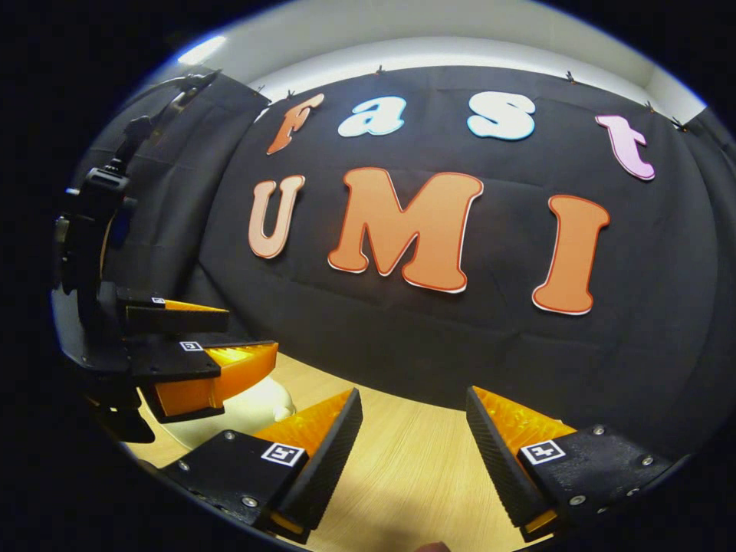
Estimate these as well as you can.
the spot at [579, 236] depth value: 37.3 centimeters
depth to the spot at [458, 190]: 48.6 centimeters
depth reading for the spot at [349, 297]: 61.4 centimeters
